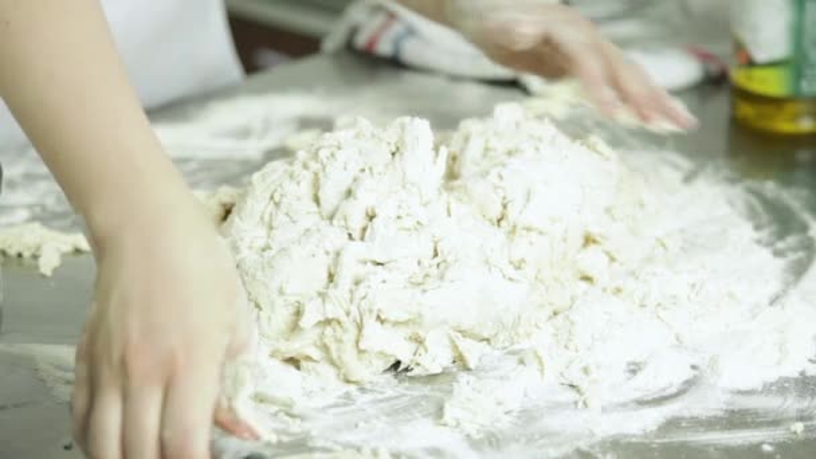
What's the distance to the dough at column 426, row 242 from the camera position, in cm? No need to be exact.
That's 86 cm.
